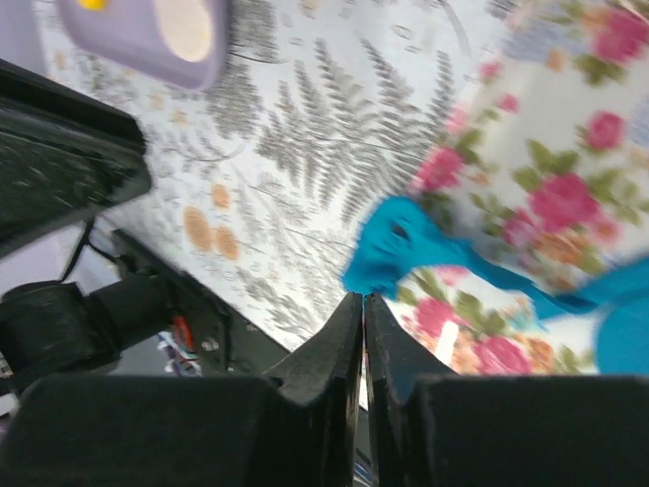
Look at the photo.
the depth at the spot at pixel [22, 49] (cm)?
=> Maybe 52.4 cm.
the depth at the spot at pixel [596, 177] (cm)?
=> I'd say 15.5 cm.
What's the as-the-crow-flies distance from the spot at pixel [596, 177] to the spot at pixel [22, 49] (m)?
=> Somewhere around 0.605 m.
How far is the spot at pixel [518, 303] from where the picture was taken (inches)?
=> 7.6 in.
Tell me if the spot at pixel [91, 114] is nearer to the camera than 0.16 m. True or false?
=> true
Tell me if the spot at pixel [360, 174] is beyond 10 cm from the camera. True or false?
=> true
